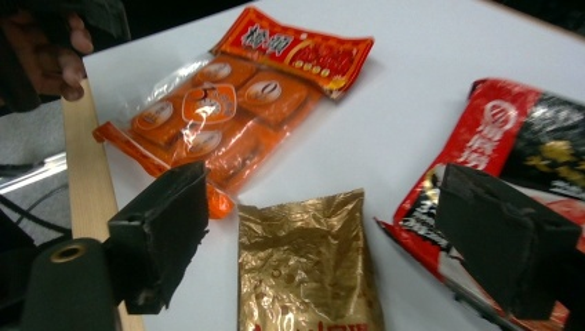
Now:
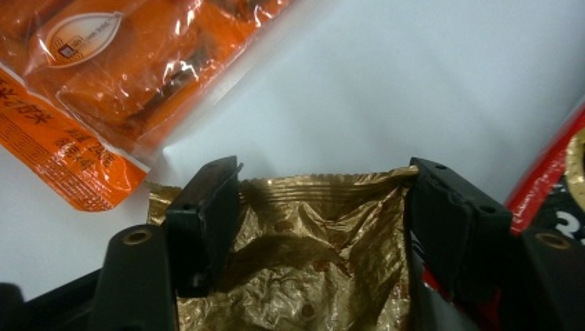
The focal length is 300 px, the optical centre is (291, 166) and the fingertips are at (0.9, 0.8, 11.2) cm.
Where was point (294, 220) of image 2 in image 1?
[310, 220]
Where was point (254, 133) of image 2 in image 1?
[285, 187]
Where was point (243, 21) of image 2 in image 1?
[278, 132]
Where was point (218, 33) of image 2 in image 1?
[266, 139]
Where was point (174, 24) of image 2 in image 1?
[244, 135]
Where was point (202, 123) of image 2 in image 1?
[258, 182]
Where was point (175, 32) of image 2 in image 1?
[246, 139]
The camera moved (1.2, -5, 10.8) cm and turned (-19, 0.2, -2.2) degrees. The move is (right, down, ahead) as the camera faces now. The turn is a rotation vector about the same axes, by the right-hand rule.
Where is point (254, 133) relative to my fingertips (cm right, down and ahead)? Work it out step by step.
Same point in image 1: (285, 187)
Lens distortion: small
Corrected for the turn = (285, 187) rotated by (19, -0.2, 2.2) degrees = (285, 85)
Disparity in y = 85 - 133 = -48 px
Pixels from centre = 85 - 166 = -81 px
Depth = (focal length × move down - pixels from centre × move ahead) / disparity = (300 × (-5) - (-81) × 10.8) / (-48) = (-1500 - (-874.8)) / (-48) = -625.2 / (-48) = 13.0 cm
Right of the camera = (x - centre x) × depth / focal length = (254 - 291) × 13.0 / 300 = -1.6 cm
Down from the camera = (y - centre y) × depth / focal length = (133 - 166) × 13.0 / 300 = -1.4 cm
Offset = (right, down, depth) - fingertips = (-1.6, -1.4, 13.0) - (0.9, 0.8, 11.2) = (-2.5, -2.2, 1.8) cm
Is that point where the fingertips would close? no
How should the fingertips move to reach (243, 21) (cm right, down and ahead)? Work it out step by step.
Same point in image 1: (278, 132)
Lens distortion: small
Corrected for the turn = (278, 132) rotated by (19, -0.2, 2.2) degrees = (279, 23)
Disparity in x = 279 - 243 = 36 px
Pixels from centre = 279 - 291 = -12 px
Depth = (focal length × move right - pixels from centre × move ahead) / disparity = (300 × 1.2 - (-12) × 10.8) / 36 = (360 - (-129.6)) / 36 = 489.6 / 36 = 13.6 cm
Right of the camera = (x - centre x) × depth / focal length = (243 - 291) × 13.6 / 300 = -2.2 cm
Down from the camera = (y - centre y) × depth / focal length = (21 - 166) × 13.6 / 300 = -6.6 cm
Offset = (right, down, depth) - fingertips = (-2.2, -6.6, 13.6) - (0.9, 0.8, 11.2) = (-3.1, -7.4, 2.4) cm
Is that point where the fingertips would close? no
